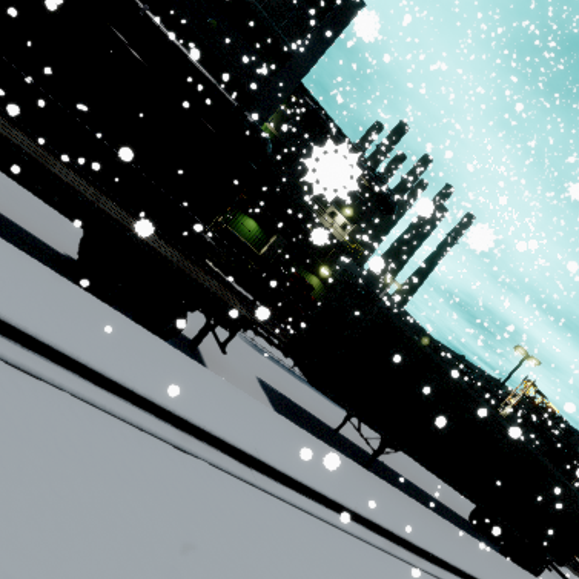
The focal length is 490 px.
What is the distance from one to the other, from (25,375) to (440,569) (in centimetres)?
887

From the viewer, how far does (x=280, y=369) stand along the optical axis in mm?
18074

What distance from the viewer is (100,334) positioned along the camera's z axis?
7.54m

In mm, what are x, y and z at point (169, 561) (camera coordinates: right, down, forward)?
(-1086, 2508, 4399)

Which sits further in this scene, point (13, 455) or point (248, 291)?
point (248, 291)

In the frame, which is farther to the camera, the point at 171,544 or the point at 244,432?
the point at 244,432

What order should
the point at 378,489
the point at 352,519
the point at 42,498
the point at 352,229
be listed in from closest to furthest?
1. the point at 42,498
2. the point at 352,519
3. the point at 378,489
4. the point at 352,229

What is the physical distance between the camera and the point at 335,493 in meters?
8.41

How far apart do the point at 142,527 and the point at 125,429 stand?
1.69 meters

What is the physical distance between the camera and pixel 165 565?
14.1ft

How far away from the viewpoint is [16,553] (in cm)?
343

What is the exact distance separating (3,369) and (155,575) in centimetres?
278

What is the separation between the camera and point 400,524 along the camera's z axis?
976 cm

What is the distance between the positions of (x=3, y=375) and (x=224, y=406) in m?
3.89

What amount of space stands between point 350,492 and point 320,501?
143cm

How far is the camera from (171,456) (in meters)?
6.21

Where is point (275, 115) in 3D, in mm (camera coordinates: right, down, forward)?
(-853, -13628, 41625)

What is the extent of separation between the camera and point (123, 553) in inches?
161

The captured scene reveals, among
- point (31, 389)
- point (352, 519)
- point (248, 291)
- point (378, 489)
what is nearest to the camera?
point (31, 389)

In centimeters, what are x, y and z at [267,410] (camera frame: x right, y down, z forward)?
(-43, 263, 1033)

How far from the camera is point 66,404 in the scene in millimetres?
5652

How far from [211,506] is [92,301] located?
14.2ft

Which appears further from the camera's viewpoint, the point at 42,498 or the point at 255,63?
the point at 255,63
